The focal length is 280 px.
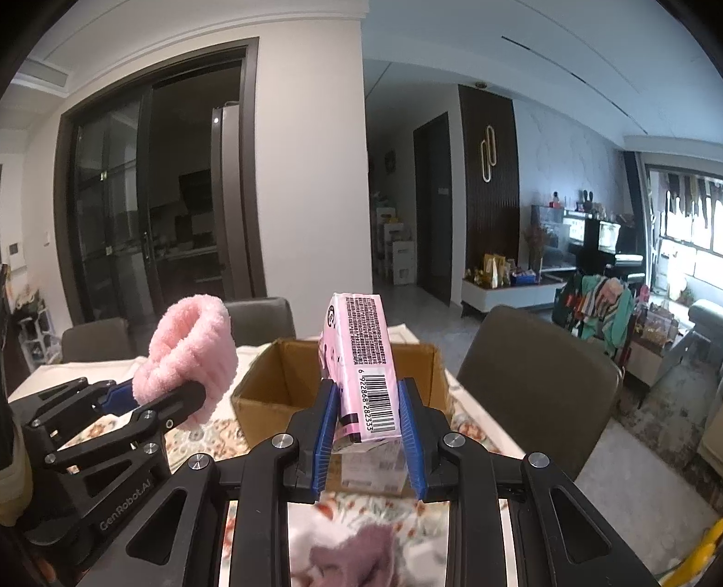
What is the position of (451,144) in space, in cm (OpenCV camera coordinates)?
(86.4, -146.3, 240.8)

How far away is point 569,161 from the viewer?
95.96 inches

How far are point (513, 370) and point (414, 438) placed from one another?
0.479m

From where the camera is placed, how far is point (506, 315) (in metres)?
0.527

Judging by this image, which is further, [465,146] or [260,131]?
[465,146]

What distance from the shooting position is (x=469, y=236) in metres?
2.451

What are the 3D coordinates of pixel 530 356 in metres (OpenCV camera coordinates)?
(0.304, 0.110, 0.439)

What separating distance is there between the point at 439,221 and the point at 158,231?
3.544 metres

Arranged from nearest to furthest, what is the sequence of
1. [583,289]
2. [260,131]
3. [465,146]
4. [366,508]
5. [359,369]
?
1. [359,369]
2. [366,508]
3. [583,289]
4. [260,131]
5. [465,146]

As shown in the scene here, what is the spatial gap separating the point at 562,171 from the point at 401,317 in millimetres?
2568

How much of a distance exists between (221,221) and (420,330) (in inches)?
71.81

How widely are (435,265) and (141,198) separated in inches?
115.87

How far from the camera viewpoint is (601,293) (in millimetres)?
908

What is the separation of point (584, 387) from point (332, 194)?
1.361 meters

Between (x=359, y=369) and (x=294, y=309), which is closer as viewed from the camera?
(x=359, y=369)

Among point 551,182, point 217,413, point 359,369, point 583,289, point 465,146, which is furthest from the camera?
point 551,182

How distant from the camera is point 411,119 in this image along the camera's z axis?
3.089 meters

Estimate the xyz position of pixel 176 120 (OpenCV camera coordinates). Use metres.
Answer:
(-2.053, -1.969, 2.238)

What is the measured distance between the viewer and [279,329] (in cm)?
73.3

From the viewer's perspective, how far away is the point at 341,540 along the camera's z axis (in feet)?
0.736

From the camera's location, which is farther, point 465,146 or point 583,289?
point 465,146

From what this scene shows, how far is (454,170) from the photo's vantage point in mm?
2448

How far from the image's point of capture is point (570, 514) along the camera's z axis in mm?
40
